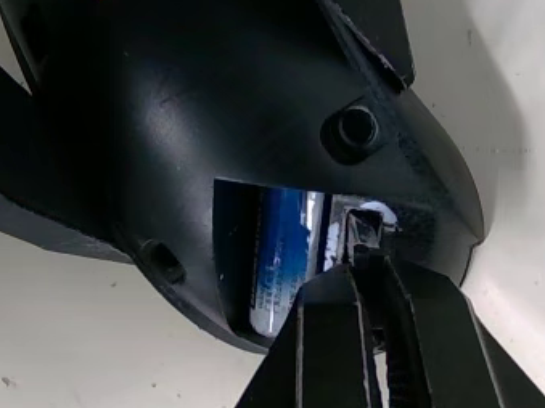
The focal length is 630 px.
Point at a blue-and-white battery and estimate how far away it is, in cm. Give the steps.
Location: (290, 219)
Opposite edges: (256, 260), (315, 266)
Apparent size = √((315 - 256)² + (266 - 260)²) = 59 px
Actual size ≈ 1.1 cm
Depth = focal length · actual size / apparent size = 630 · 1.1 / 59 = 11.7 cm
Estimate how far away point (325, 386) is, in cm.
6.7
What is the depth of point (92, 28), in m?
0.102
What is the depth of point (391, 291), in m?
0.094
